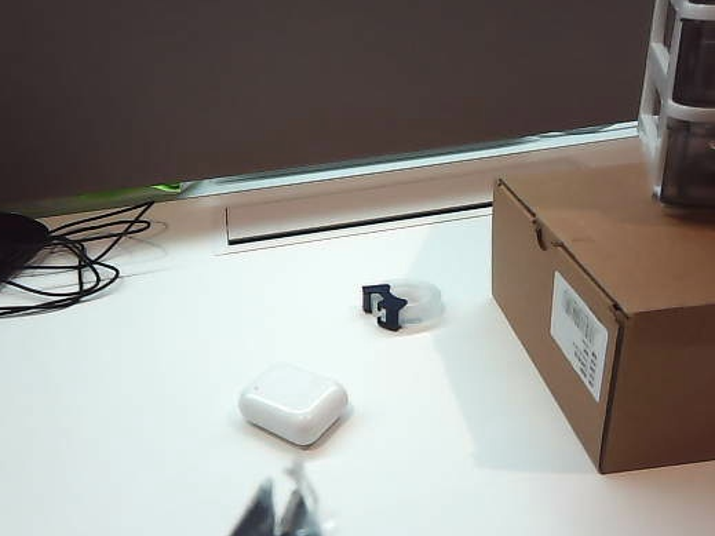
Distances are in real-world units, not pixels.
[INFO] line length point [375, 318] to point [491, 353]: 3.4 in.
[INFO] point [441, 35] ↔ point [73, 294] distance: 17.2 in.
[INFO] foreground pick, point [245, 109] vs point [59, 342]: Point [59, 342].
[INFO] depth to point [453, 18]: 25.3 in.
[INFO] est. distance point [59, 342] to point [453, 18]: 18.9 in.
[INFO] more remote of point [73, 294] and point [491, 353]: Point [73, 294].
